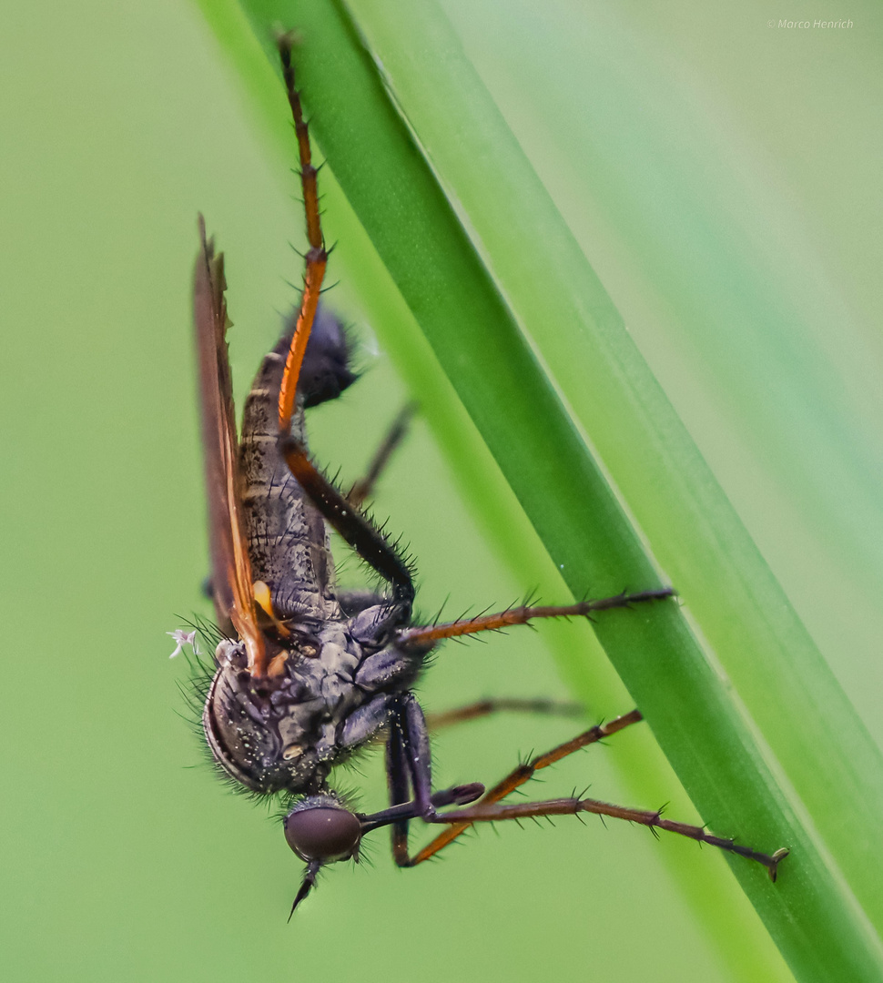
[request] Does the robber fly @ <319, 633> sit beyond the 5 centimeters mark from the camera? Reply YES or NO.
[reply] NO.
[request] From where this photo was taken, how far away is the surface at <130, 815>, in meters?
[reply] 0.031 meters.
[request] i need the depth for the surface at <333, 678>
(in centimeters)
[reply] 2.7 centimeters.
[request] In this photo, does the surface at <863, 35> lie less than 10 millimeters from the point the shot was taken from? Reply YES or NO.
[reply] NO.
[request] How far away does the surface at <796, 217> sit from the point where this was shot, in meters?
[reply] 0.021 meters.
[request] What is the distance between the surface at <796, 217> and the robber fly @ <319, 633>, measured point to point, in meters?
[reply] 0.013 meters.
